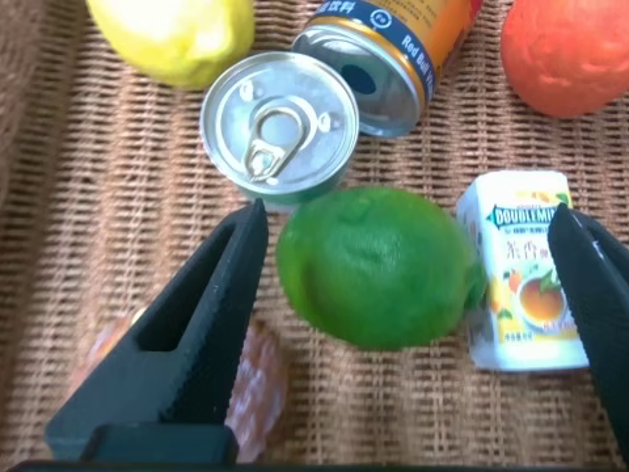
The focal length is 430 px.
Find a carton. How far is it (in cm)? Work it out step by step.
Location: (524, 268)
Edges: (509, 171), (530, 370)
Apparent size = sqrt((530 - 509)^2 + (370 - 171)^2) = 200 px
Real size: about 8.0 cm
Distance = focal length * real size / apparent size = 430 * 8.0 / 200 = 17.2 cm
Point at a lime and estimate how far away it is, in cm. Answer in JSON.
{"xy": [378, 266], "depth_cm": 13.5}
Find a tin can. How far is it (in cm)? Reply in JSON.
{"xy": [281, 125], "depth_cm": 18.1}
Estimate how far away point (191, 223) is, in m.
0.20
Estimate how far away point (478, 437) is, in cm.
19.4
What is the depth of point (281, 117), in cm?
18.2
